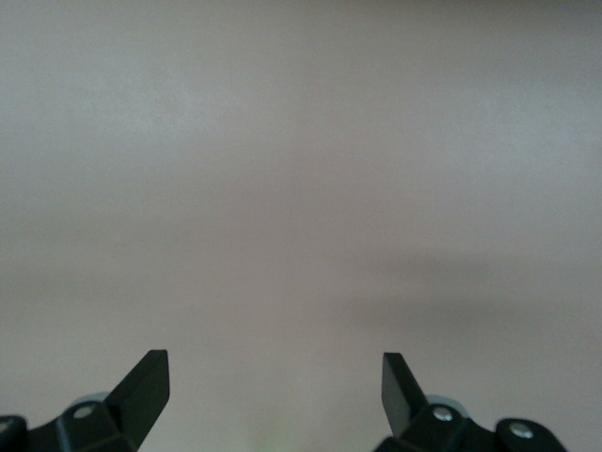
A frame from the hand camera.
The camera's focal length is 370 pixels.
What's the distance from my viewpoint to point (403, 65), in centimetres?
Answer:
54.9 cm
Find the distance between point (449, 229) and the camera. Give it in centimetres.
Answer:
59.0 cm
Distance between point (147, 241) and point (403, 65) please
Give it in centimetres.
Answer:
48.8 cm
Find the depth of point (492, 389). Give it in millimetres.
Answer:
634 mm
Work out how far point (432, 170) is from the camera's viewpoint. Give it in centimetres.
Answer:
57.5 cm
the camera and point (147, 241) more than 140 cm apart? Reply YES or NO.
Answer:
NO
